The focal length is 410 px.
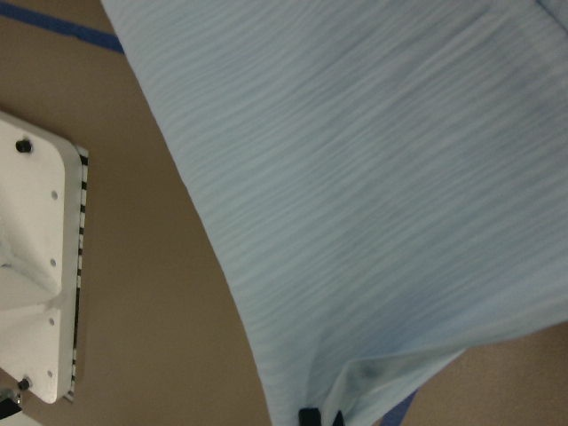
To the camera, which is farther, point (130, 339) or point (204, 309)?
point (130, 339)

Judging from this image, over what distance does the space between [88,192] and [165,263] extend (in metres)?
0.083

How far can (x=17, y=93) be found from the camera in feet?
1.027

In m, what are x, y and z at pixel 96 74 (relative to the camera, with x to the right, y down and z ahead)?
(-0.127, -0.092, 0.276)

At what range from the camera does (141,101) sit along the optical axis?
26.6cm

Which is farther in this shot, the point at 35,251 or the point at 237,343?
the point at 35,251

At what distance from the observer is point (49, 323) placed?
355mm

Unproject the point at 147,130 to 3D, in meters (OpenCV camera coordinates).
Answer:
(-0.090, -0.053, 0.269)

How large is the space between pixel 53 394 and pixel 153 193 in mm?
245

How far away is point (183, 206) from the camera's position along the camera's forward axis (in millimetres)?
272

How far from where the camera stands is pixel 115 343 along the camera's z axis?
1.117 feet

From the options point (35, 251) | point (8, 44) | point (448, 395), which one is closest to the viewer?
point (448, 395)

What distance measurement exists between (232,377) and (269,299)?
95 mm

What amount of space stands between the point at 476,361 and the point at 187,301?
0.187 meters

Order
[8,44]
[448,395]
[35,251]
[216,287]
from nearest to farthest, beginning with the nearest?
[448,395]
[216,287]
[8,44]
[35,251]

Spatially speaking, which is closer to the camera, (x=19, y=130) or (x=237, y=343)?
(x=237, y=343)

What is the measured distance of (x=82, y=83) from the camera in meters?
0.283

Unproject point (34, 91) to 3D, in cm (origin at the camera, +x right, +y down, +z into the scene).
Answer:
(-18.7, -8.9, 30.4)

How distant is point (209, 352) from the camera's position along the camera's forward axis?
29.6cm

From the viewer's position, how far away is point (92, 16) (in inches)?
10.43

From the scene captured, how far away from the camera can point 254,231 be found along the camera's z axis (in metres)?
0.235

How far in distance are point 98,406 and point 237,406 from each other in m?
0.160

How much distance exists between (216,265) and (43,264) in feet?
0.564
